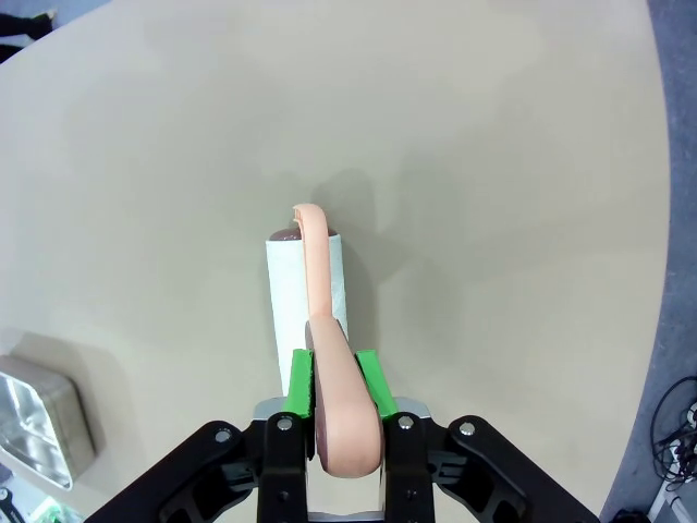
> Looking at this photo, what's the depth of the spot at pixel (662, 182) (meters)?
0.208 meters or so.
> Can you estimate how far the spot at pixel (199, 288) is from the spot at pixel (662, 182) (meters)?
I get 0.345 meters.
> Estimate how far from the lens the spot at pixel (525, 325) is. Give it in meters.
Close to 0.243 meters.
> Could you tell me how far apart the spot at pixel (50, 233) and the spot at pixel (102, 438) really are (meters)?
Estimated: 0.219 meters.
